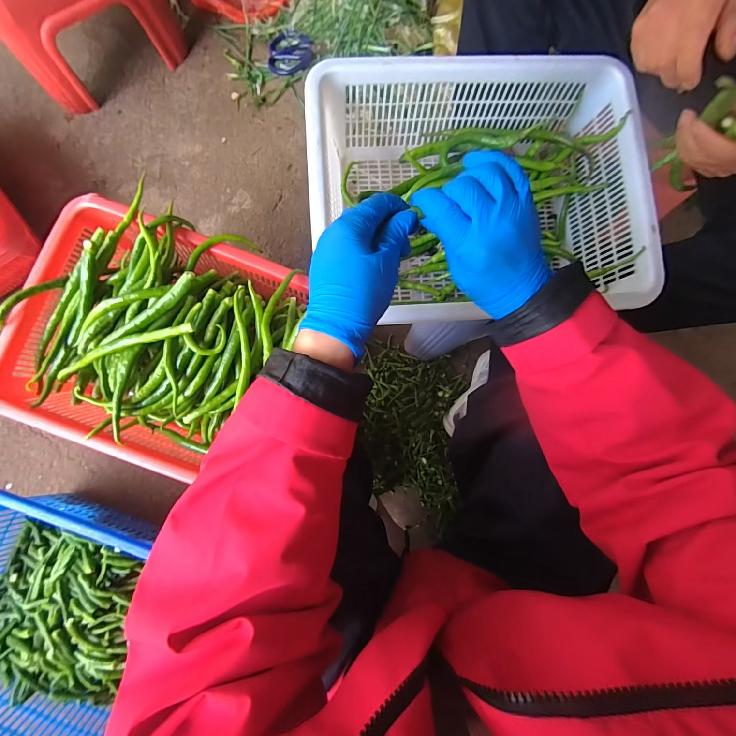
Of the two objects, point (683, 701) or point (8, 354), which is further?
point (8, 354)

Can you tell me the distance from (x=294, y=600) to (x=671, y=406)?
29.8cm

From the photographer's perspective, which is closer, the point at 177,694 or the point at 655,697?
the point at 655,697

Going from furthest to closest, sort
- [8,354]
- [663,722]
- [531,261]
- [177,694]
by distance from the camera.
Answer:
[8,354], [531,261], [177,694], [663,722]

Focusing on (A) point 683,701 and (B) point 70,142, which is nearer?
(A) point 683,701

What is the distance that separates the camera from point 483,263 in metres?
0.237

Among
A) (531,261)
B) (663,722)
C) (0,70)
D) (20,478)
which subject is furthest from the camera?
(0,70)

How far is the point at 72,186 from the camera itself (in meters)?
0.783

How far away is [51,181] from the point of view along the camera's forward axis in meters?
0.779

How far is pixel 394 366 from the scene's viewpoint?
78.5cm

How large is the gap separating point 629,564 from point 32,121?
1.325 metres

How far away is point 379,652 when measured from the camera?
0.665 feet

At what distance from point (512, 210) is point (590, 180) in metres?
0.427

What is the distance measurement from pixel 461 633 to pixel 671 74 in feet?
1.862

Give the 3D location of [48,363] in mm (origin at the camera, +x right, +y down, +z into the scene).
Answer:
(-484, -7, 518)

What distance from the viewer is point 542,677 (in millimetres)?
190

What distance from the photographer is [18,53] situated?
0.670m

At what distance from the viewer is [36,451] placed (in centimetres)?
73.2

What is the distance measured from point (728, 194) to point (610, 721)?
27.46 inches

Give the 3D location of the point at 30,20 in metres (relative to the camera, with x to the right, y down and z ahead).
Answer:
(-0.622, -0.641, 0.631)

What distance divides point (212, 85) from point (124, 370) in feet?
2.518

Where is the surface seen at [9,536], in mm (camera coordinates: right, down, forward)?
(-679, 319, 648)

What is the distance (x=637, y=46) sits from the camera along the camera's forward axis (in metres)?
0.381
